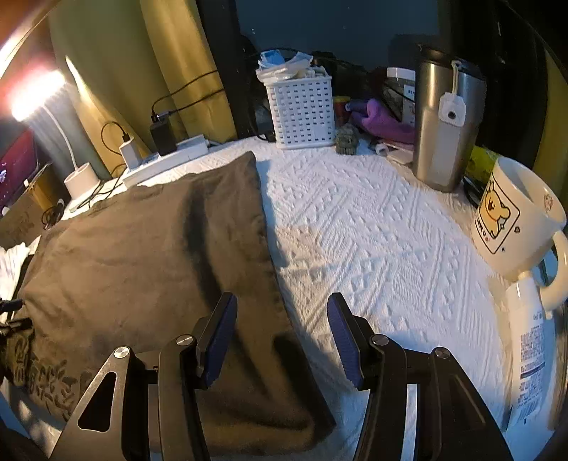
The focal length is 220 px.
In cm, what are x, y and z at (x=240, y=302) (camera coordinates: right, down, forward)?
(-3.0, 4.4, 15.2)

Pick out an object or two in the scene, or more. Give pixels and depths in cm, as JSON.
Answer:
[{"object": "white textured worktop", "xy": [372, 230], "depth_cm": 18.8}]

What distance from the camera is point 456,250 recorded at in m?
0.154

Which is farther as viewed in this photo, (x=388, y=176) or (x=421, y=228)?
(x=388, y=176)

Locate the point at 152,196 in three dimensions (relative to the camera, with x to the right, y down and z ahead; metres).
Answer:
(-0.194, -0.068, 0.281)

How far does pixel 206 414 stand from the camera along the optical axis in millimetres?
97

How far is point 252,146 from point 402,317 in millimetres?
352

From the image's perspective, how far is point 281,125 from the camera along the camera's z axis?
0.299 m

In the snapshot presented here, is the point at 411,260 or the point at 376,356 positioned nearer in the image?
the point at 376,356

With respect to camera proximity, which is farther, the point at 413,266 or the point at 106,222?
the point at 106,222

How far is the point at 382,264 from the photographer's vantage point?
0.162m

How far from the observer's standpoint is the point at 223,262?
0.586ft

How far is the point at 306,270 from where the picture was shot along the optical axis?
0.558 ft

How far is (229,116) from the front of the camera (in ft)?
1.193

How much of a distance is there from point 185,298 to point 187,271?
0.090 ft

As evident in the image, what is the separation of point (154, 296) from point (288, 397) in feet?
0.459

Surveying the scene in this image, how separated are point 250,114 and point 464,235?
39.8 centimetres

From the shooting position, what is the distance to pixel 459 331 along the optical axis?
4.31 inches
